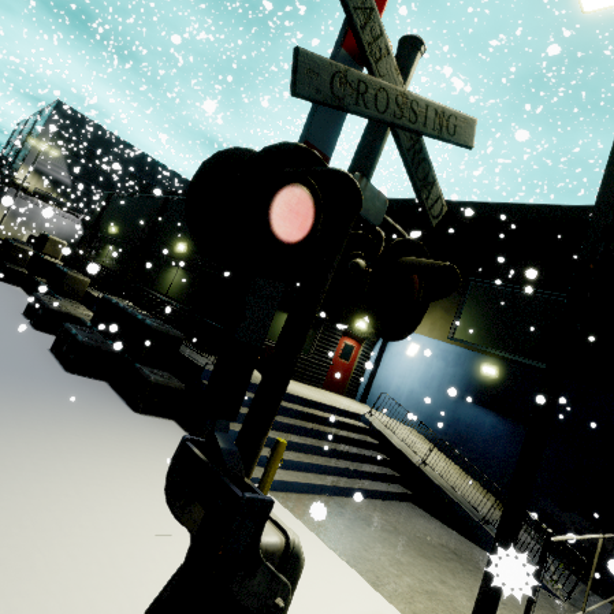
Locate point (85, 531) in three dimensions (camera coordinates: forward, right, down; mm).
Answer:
(5166, -2465, 2454)

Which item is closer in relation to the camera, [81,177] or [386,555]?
[386,555]

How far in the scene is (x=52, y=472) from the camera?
19.9ft

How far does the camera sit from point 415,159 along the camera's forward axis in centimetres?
314

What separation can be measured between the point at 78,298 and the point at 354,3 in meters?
17.7

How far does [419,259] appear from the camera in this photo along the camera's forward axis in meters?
3.04

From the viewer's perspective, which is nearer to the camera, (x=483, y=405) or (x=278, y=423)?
(x=278, y=423)

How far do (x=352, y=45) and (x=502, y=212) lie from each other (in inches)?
620

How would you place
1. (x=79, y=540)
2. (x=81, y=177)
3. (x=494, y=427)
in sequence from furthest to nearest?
(x=81, y=177), (x=494, y=427), (x=79, y=540)

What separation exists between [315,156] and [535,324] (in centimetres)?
1561

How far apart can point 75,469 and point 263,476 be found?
288cm

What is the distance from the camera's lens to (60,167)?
41.5 meters

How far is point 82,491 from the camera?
593cm

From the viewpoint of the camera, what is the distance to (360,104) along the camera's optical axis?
2616 mm

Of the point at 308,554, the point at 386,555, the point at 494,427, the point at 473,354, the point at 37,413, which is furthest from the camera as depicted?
the point at 473,354

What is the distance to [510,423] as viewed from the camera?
49.9ft

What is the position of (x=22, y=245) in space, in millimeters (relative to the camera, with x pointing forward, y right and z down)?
(21479, -14213, -3164)

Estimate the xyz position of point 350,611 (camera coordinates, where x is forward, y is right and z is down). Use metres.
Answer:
(5.96, 0.55, 3.75)

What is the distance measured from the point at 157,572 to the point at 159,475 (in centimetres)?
249

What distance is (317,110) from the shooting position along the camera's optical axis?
258cm

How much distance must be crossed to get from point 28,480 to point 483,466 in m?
13.9

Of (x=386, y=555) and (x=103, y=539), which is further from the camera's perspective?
(x=386, y=555)

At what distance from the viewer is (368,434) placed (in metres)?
14.5
